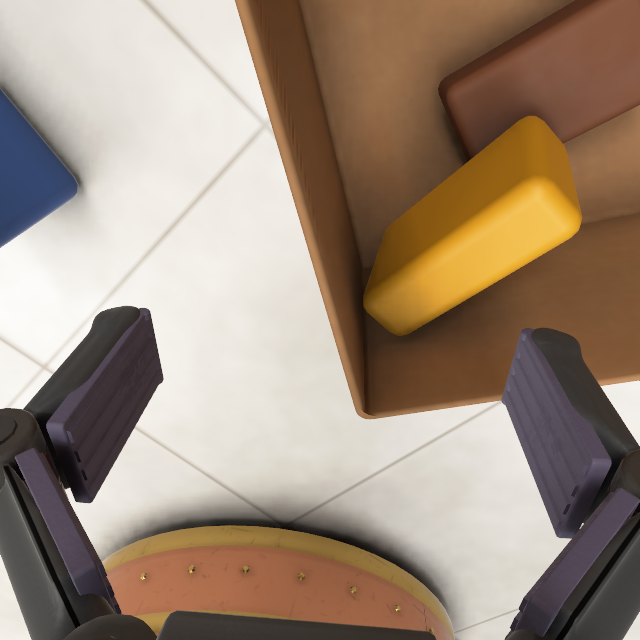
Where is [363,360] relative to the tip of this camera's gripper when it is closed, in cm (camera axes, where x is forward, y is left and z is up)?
(17.6, -2.4, -1.7)

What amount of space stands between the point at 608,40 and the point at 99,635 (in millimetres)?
362

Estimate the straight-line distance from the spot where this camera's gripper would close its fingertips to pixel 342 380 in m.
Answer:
0.375

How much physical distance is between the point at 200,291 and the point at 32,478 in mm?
384

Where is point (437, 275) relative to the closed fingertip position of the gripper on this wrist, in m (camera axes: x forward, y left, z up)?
(0.140, -0.063, 0.034)

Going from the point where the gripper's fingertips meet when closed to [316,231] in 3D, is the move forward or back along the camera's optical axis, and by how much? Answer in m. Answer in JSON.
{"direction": "forward", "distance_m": 0.089}

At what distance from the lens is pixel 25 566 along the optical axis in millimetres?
78

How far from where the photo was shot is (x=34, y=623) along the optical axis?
0.073 metres

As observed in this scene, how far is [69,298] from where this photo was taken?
473mm

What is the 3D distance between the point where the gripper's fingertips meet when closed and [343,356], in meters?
0.118

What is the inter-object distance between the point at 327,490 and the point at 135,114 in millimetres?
452

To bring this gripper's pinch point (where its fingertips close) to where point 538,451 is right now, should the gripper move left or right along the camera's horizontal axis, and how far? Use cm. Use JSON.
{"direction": "right", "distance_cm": 4.6}

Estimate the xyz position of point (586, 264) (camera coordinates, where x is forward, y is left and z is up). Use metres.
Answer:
(0.344, -0.185, 0.039)

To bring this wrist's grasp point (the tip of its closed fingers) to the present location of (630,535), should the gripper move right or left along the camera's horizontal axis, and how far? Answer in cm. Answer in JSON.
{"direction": "right", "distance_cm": 4.6}

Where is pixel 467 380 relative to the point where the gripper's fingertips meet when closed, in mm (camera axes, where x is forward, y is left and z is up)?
(141, -80, -25)

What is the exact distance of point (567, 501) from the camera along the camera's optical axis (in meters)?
0.098

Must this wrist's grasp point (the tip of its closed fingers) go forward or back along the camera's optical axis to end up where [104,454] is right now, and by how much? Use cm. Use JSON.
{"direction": "back", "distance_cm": 2.4}

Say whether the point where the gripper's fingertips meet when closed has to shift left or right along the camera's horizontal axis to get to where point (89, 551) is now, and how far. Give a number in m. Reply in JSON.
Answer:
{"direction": "left", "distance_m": 0.037}

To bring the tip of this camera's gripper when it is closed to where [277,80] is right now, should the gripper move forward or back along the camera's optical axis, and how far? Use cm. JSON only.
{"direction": "forward", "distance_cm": 6.3}

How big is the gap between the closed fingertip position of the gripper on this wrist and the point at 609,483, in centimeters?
7.0
